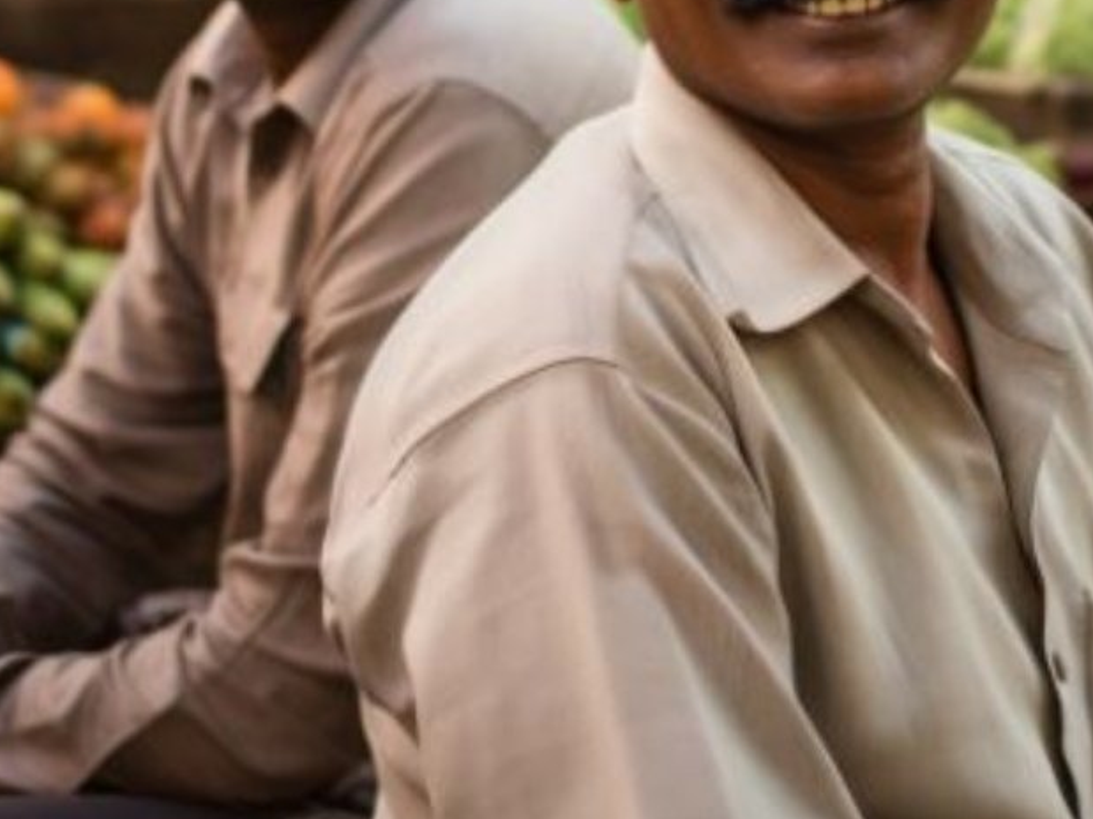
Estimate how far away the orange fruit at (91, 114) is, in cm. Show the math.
Opposite edges: (47, 114), (126, 114)
Real span ~ 11.5 cm
Span in the image = 126 - 47 = 79 px
Focal length ~ 3380 px
Distance from the camera = focal length * real span / span in the image = 3380 * 11.5 / 79 = 492.0 cm
